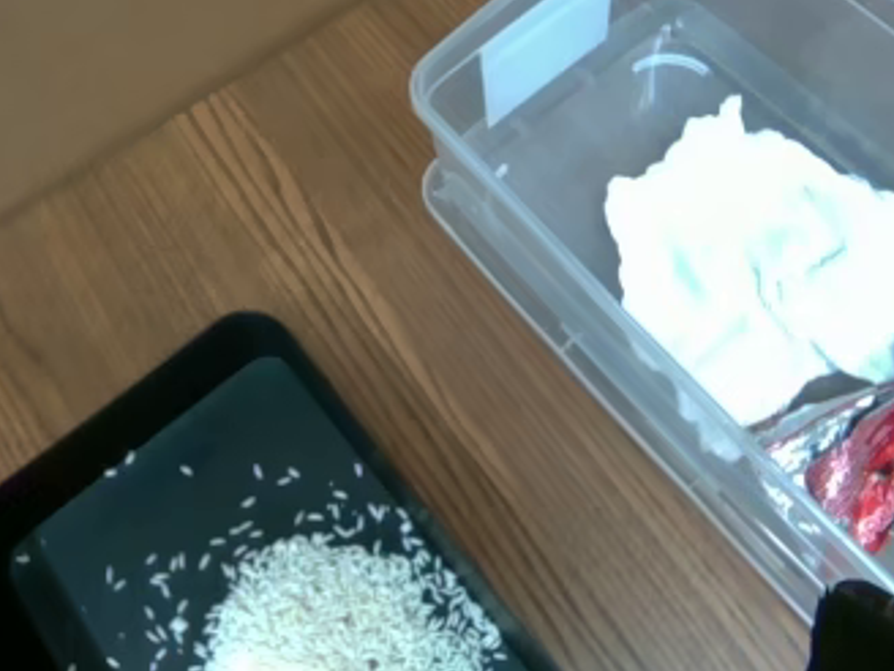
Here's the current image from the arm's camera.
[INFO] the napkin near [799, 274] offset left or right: Right: 7.4 in
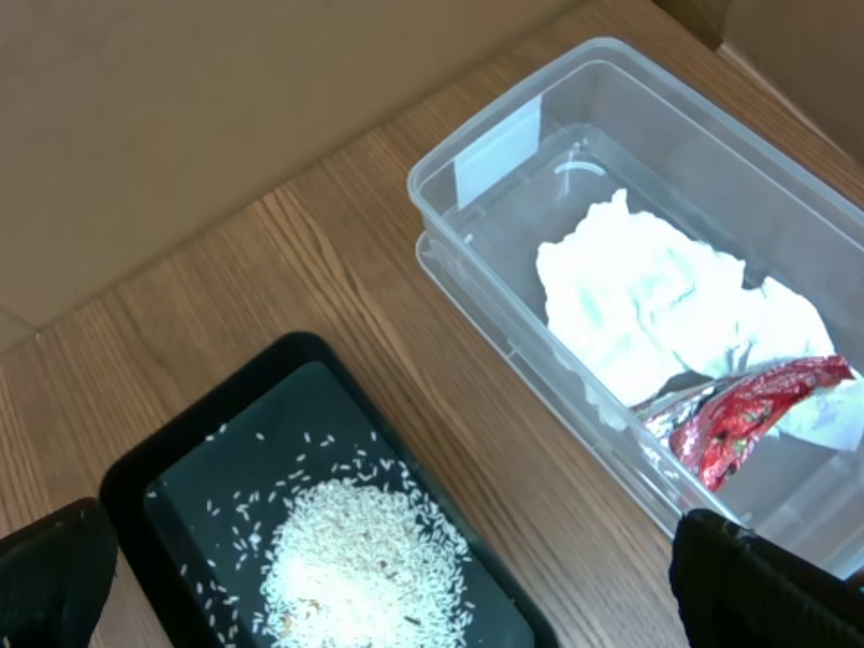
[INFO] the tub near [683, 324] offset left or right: Right: 7.9 in
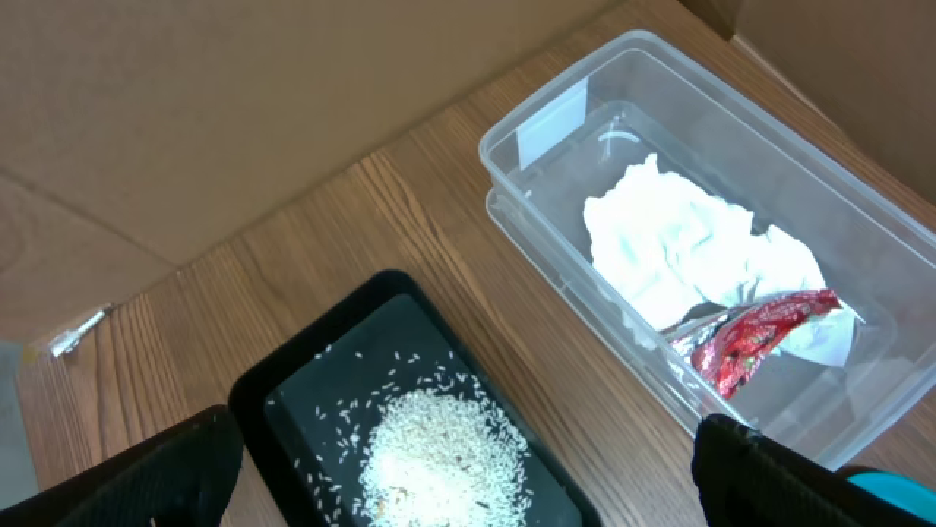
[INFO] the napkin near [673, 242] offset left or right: Right: 7.0 in
